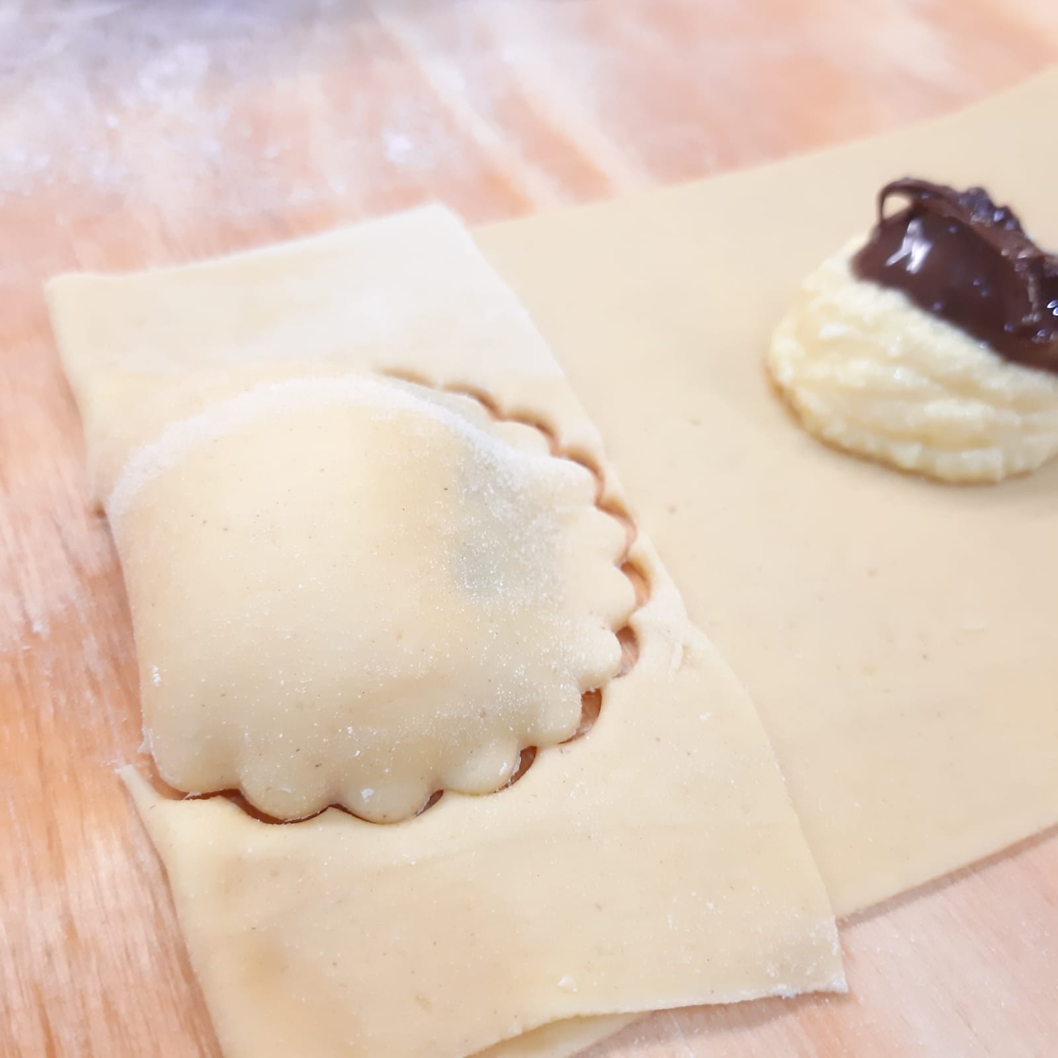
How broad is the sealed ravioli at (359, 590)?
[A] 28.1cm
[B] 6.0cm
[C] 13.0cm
[B] 6.0cm
